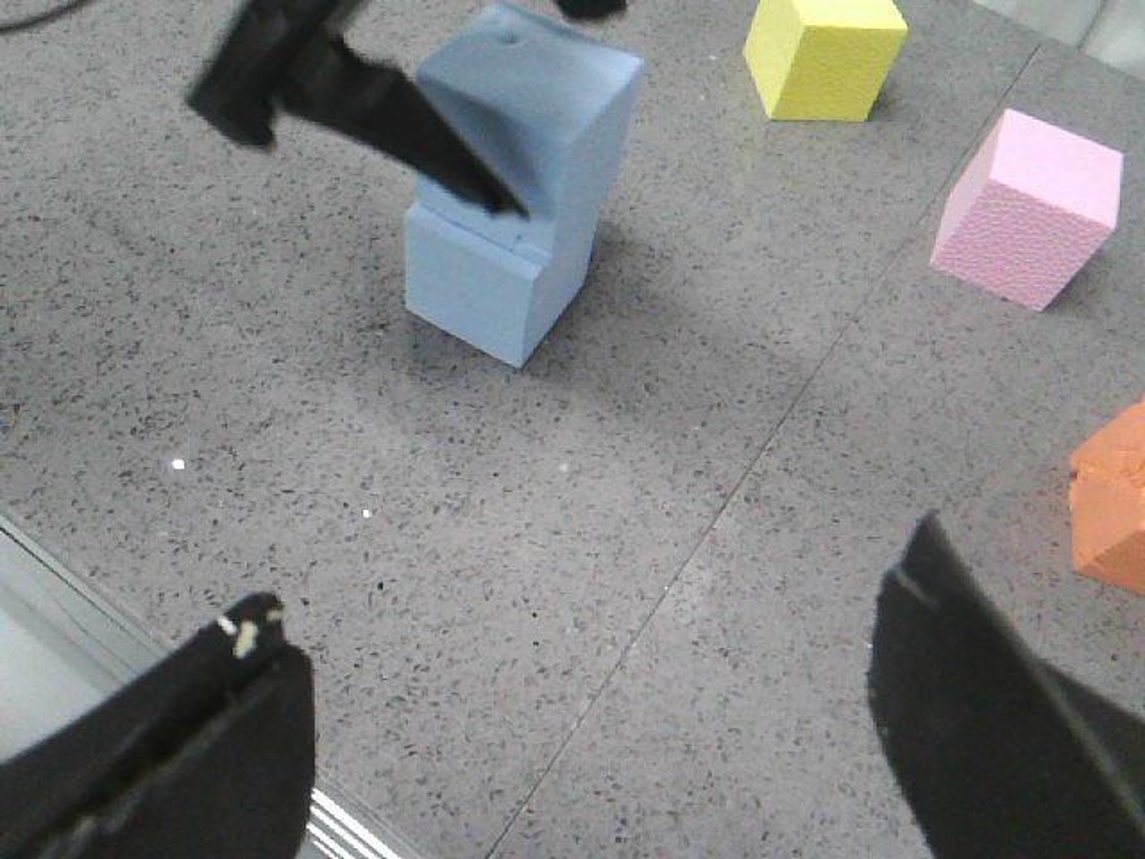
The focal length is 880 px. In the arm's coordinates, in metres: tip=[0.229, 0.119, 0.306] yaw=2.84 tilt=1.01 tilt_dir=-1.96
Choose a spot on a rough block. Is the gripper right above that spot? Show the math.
Rough block: pixel (1106, 491)
Going straight down, the gripper lands: below the image
Offset right in the image: about 0.238 m
Offset up in the image: about 0.146 m
Image right, in the arm's axes = (cos(yaw), sin(yaw)) = (cos(2.84), sin(2.84)) = (-0.955, 0.297)
Image up, in the arm's axes = (-sin(yaw), cos(yaw)) = (-0.297, -0.955)
Move = offset right * image right + offset up * image up = 0.238 * (-0.955, 0.297) + 0.146 * (-0.297, -0.955) = (-0.271, -0.069) m
New position = tip + move = (0.229, 0.119) + (-0.271, -0.069) = (-0.042, 0.050) m
Length of the move = sqrt((-0.271)^2 + (-0.069)^2) = 0.280 m
Lined up (within 0.02 m)? 0.280 >= 0.02, so no
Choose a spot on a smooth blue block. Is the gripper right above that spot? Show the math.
Smooth blue block: pixel (539, 97)
Going straight down, the gripper lands: below the image
Offset right in the image: about -0.003 m
Offset up in the image: about 0.223 m
Image right, in the arm's axes = (cos(yaw), sin(yaw)) = (cos(2.84), sin(2.84)) = (-0.955, 0.297)
Image up, in the arm's axes = (-sin(yaw), cos(yaw)) = (-0.297, -0.955)
Move = offset right * image right + offset up * image up = -0.003 * (-0.955, 0.297) + 0.223 * (-0.297, -0.955) = (-0.063, -0.214) m
New position = tip + move = (0.229, 0.119) + (-0.063, -0.214) = (0.166, -0.095) m
Length of the move = sqrt((-0.063)^2 + (-0.214)^2) = 0.223 m
Lined up (within 0.02 m)? 0.223 >= 0.02, so no
